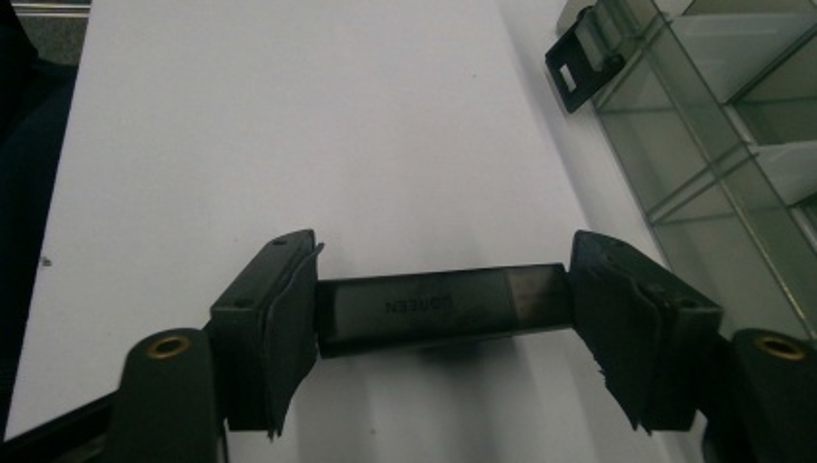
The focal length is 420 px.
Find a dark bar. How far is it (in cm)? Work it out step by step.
Pixel: (426, 309)
Edges: (318, 319), (570, 300)
Size in pixels = sqrt((570 - 318)**2 + (319 - 300)**2) = 253 px
Actual size ~ 5.1 cm
Depth = focal length * actual size / size in pixels = 420 * 5.1 / 253 = 8.5 cm
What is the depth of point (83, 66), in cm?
14.1
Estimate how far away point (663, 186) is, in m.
0.13
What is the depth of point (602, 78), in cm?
13.9
